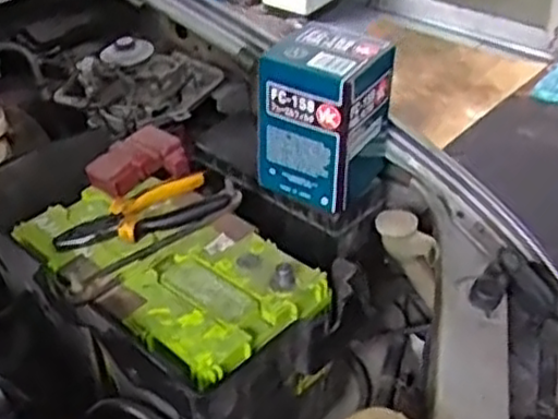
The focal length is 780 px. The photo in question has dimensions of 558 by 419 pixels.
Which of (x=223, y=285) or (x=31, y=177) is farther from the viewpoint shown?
(x=31, y=177)

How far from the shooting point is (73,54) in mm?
1090

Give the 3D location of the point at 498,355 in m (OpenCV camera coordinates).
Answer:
(0.203, 0.135, 0.719)

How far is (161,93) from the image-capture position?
2.992 feet

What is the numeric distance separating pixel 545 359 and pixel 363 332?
0.805 feet

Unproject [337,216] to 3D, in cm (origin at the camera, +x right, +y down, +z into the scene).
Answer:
(6.1, 0.7, 80.9)

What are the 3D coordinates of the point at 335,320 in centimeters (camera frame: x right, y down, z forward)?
(5.0, 9.8, 69.2)

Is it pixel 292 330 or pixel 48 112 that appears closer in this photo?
pixel 292 330

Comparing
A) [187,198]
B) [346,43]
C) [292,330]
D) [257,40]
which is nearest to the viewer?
[292,330]

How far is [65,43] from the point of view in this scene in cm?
106.2

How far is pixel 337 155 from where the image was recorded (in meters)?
0.754

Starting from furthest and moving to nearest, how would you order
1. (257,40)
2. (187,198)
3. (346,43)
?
(257,40)
(187,198)
(346,43)

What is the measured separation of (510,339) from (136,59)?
1.732 ft

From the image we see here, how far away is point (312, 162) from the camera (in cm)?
77.5

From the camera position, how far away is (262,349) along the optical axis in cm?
66.7

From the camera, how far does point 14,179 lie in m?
0.800

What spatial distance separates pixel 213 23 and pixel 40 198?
317 mm

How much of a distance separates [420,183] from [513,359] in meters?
0.207

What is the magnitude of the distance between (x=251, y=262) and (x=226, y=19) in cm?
37.4

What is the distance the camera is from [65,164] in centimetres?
81.7

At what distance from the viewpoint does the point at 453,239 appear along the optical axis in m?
0.804

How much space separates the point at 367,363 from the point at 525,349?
22.7 centimetres

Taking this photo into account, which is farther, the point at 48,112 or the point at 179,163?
the point at 48,112
